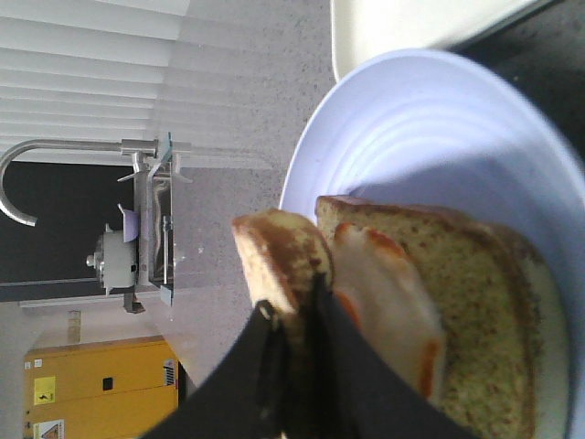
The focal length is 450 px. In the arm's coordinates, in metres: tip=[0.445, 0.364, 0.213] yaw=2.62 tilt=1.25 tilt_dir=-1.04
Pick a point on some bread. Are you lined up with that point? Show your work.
Bread: pixel (476, 276)
Spot straight below the gripper: (488, 319)
Error right in the image ≈ -0.003 m
Error up in the image ≈ 0.013 m
Image right, in the arm's axes = (cos(yaw), sin(yaw)) = (cos(2.62), sin(2.62)) = (-0.867, 0.498)
Image up, in the arm's axes = (-sin(yaw), cos(yaw)) = (-0.498, -0.867)
Move = error right × image right + error up × image up = -0.003 × (-0.867, 0.498) + 0.013 × (-0.498, -0.867) = (-0.004, -0.013) m
Goal = tip + move = (0.445, 0.364) + (-0.004, -0.013) = (0.441, 0.351) m
Distance to move = √((-0.004)² + (-0.013)²) = 0.014 m
Lined up (within 0.02 m)? 0.014 < 0.02, so yes
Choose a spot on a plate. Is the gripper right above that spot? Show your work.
Plate: pixel (421, 127)
Spot straight below the gripper: (488, 319)
Error right in the image ≈ -0.043 m
Error up in the image ≈ 0.075 m
Image right, in the arm's axes = (cos(yaw), sin(yaw)) = (cos(2.62), sin(2.62)) = (-0.867, 0.498)
Image up, in the arm's axes = (-sin(yaw), cos(yaw)) = (-0.498, -0.867)
Move = error right × image right + error up × image up = -0.043 × (-0.867, 0.498) + 0.075 × (-0.498, -0.867) = (0.000, -0.086) m
Goal = tip + move = (0.445, 0.364) + (0.000, -0.086) = (0.445, 0.278) m
Distance to move = √(0.000² + (-0.086)²) = 0.086 m
Lined up (within 0.02 m)? 0.086 ≥ 0.02, so no
